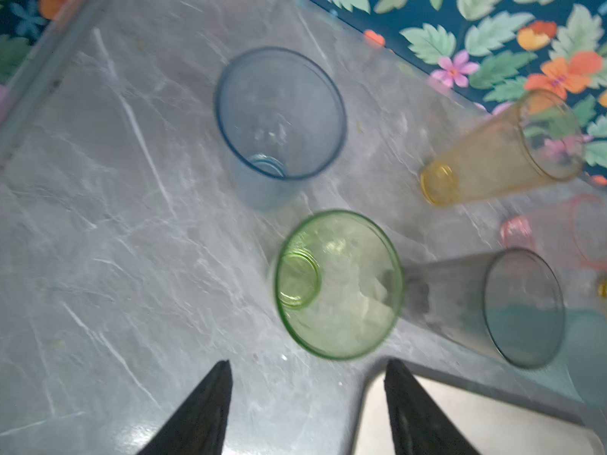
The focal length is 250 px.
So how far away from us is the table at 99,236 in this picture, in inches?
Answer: 9.8
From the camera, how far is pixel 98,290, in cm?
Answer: 24.1
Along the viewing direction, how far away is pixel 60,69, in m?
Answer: 0.265
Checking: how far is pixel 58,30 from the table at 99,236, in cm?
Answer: 24.7
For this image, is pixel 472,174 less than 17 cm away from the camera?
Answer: Nope.
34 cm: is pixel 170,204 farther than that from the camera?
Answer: Nope.
